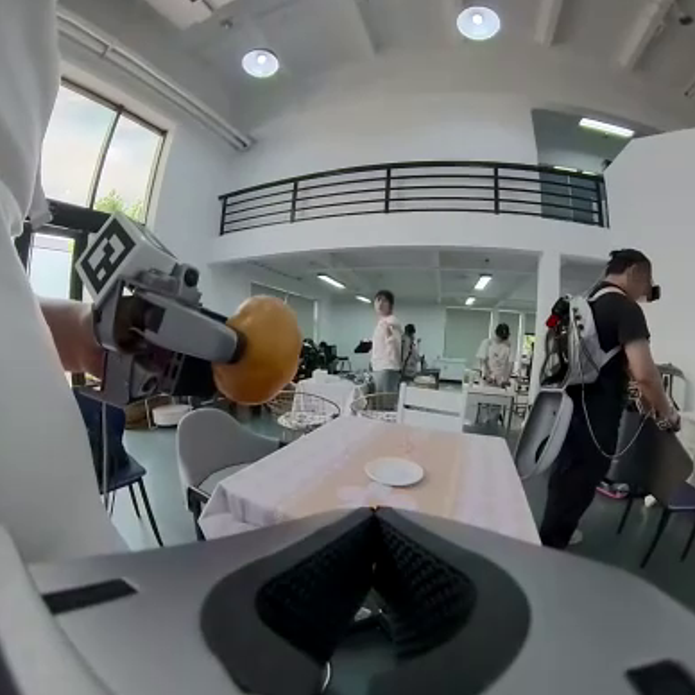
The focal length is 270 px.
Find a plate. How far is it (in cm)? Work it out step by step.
Location: (394, 473)
Edges: (366, 472), (425, 472)
Size in the image = 425 − 366 = 59 px
Actual size ≈ 15.7 cm
Distance = focal length × actual size ÷ size in the image = 270 × 15.7 ÷ 59 = 71.8 cm
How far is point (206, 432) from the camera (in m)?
1.006
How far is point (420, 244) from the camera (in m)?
3.385
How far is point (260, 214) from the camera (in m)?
4.074
